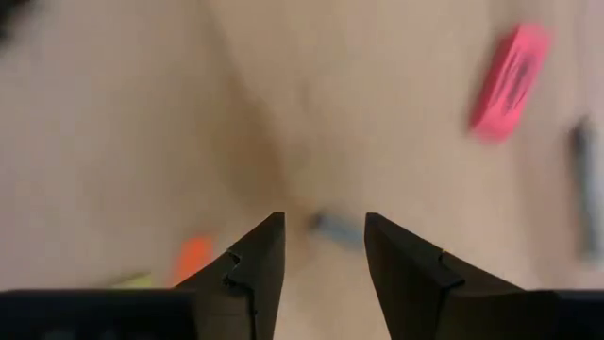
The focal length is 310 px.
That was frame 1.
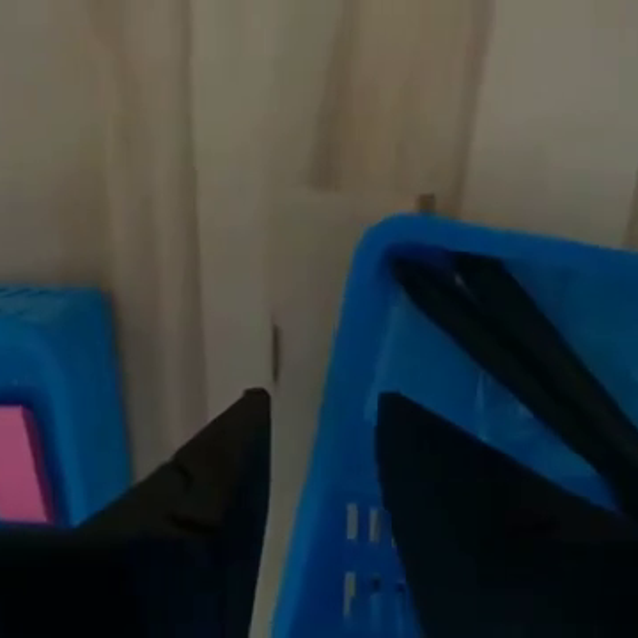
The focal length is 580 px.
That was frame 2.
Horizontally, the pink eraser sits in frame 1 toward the right.
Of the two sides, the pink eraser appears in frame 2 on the left.
